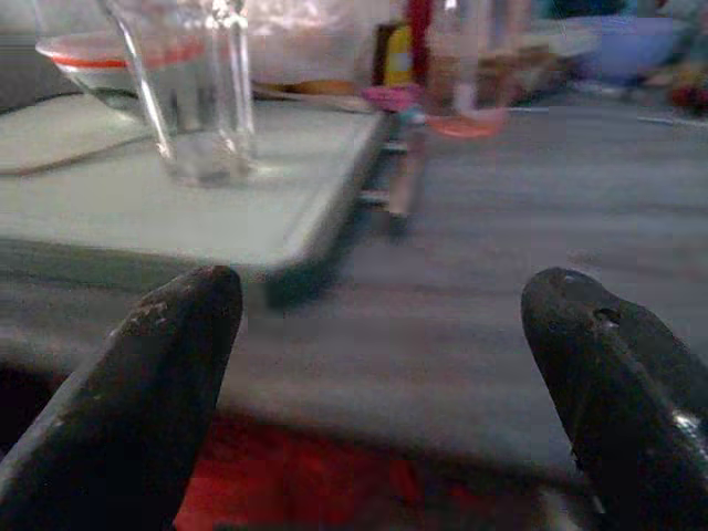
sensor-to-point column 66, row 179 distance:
0.284 metres
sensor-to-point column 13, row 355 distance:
0.197 metres
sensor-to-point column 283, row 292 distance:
0.198 metres
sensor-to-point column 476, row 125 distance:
0.390 metres
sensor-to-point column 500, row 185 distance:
0.302 metres
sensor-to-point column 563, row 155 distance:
0.344 metres
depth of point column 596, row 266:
0.219 metres
